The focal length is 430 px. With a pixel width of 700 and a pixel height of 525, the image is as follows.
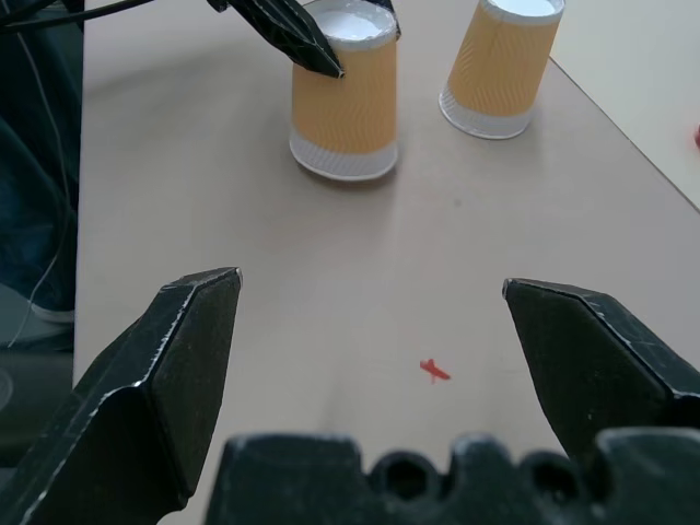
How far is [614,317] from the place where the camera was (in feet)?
0.229

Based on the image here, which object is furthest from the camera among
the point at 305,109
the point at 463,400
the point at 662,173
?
the point at 662,173

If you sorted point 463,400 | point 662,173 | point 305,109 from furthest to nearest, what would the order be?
point 662,173, point 305,109, point 463,400

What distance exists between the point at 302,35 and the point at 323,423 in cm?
19.5

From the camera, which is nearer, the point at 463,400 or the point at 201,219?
the point at 463,400

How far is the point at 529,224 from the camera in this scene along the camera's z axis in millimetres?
281

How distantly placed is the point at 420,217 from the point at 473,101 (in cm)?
10.1

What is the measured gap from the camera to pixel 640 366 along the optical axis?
62 mm

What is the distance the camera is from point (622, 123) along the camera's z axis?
34.8 cm

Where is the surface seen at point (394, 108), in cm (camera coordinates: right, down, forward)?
(3.0, -9.8, 27.7)

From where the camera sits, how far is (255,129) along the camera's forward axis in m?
0.315

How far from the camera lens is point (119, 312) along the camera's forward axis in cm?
22.8

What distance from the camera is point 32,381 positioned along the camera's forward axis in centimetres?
35.1

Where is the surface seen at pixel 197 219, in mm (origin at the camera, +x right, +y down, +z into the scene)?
(-91, -26, 266)

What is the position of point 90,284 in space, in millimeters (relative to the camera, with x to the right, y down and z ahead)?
(-140, 12, 234)

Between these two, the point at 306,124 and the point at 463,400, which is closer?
the point at 463,400

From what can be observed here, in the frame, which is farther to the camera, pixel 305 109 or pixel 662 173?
pixel 662 173

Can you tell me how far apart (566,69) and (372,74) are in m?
0.244

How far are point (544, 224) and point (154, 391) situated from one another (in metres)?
0.275

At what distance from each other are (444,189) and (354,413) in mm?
162

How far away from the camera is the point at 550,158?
0.320 m

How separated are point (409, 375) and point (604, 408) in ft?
0.504

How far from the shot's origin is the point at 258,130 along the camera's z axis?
314 mm
